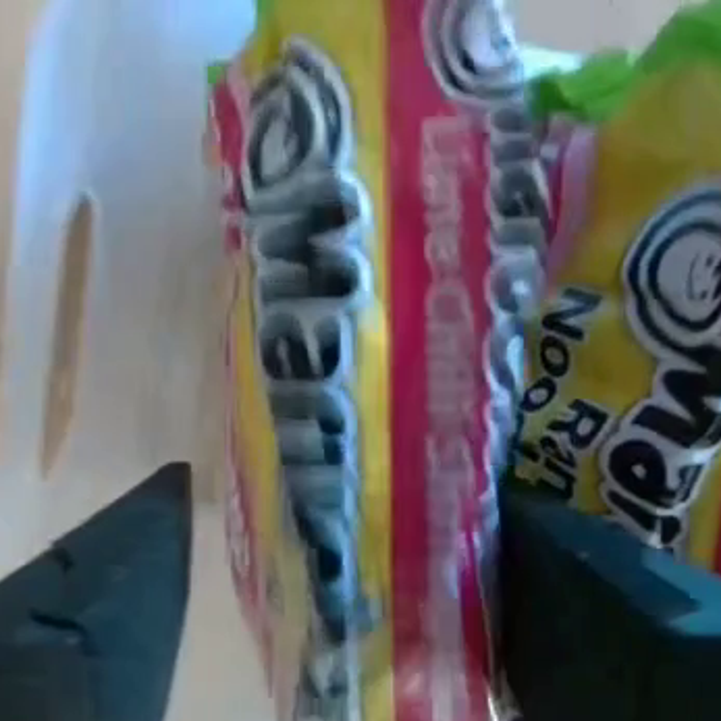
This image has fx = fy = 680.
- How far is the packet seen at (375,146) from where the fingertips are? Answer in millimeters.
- 56 mm.
